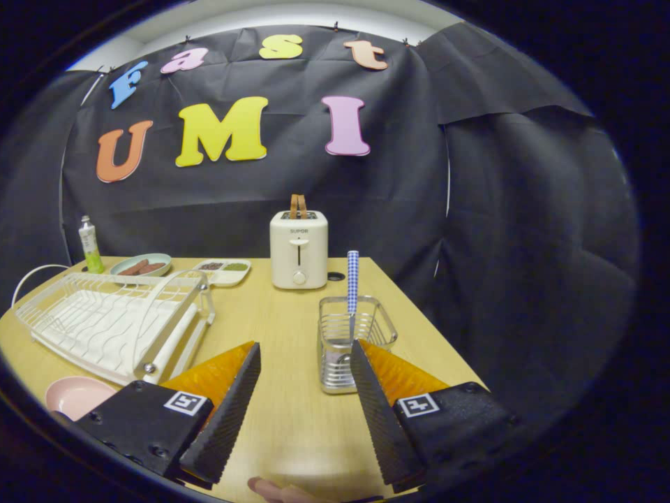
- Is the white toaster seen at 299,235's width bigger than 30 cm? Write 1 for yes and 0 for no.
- 0
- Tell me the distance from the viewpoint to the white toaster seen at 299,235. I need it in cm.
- about 43.6 cm
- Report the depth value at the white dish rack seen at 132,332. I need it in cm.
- about 25.9 cm
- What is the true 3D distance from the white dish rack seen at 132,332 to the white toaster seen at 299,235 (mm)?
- about 377 mm
